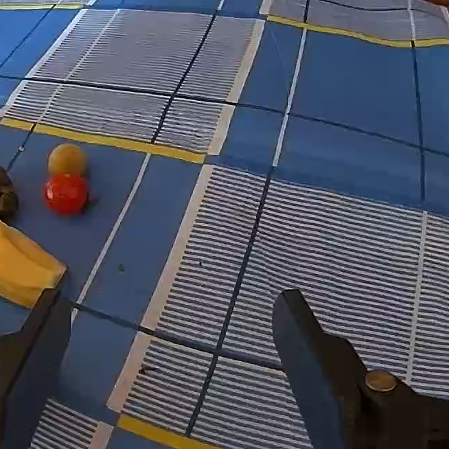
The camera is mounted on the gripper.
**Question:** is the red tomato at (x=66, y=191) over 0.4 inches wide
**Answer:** Yes

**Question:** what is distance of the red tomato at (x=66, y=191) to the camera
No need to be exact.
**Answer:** Approximately 10 inches.

